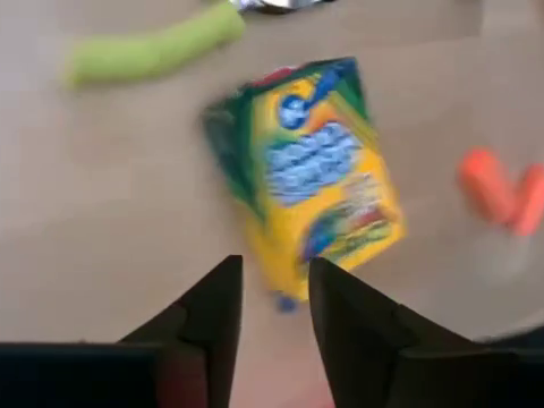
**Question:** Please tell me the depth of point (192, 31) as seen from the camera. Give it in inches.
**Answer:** 5.8 inches

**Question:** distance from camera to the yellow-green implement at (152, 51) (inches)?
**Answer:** 5.6 inches

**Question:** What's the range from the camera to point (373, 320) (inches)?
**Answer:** 2.7 inches

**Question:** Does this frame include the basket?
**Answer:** no

